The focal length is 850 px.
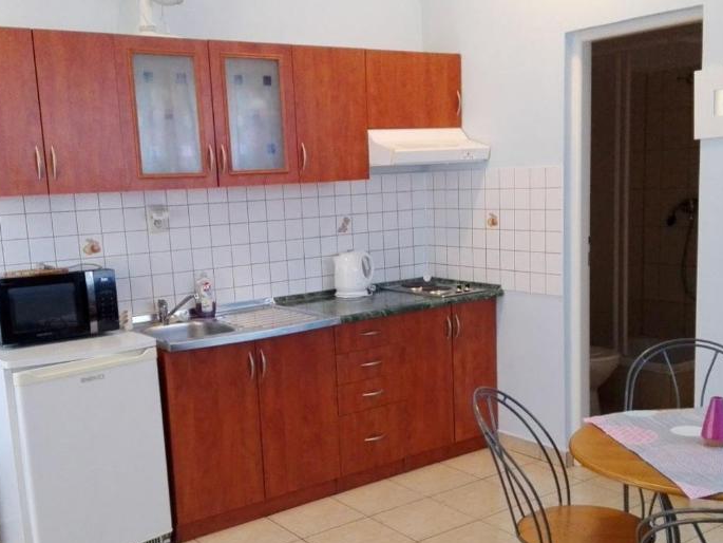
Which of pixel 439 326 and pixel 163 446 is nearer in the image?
pixel 163 446

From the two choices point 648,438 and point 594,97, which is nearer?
point 648,438

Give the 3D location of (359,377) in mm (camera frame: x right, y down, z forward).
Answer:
(-10, 500, 3953)

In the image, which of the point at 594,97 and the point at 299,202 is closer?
the point at 299,202

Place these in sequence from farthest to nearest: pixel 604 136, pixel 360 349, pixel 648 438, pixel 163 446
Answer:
pixel 604 136 > pixel 360 349 > pixel 163 446 > pixel 648 438

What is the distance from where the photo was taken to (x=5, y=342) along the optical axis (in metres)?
3.25

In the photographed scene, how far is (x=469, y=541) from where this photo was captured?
337cm

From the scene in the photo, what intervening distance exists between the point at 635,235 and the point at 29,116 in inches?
180

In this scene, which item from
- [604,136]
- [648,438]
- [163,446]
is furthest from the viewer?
[604,136]

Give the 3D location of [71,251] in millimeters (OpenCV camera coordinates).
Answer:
(-1251, -82, 3670)

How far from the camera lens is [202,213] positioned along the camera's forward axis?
4.00m

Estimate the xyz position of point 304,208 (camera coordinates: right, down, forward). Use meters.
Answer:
(-0.29, -0.32, 4.35)

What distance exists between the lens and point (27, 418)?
302cm

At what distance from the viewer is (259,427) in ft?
11.9

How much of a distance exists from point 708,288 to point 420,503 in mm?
1559

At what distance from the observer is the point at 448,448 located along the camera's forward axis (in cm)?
435

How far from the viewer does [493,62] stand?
434cm

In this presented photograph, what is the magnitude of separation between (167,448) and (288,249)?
1282mm

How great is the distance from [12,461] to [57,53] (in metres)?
1.55

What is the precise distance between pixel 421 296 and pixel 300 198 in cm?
80

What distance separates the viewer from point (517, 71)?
4.21 m

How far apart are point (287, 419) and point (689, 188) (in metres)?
3.82

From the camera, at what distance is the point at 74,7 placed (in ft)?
11.9
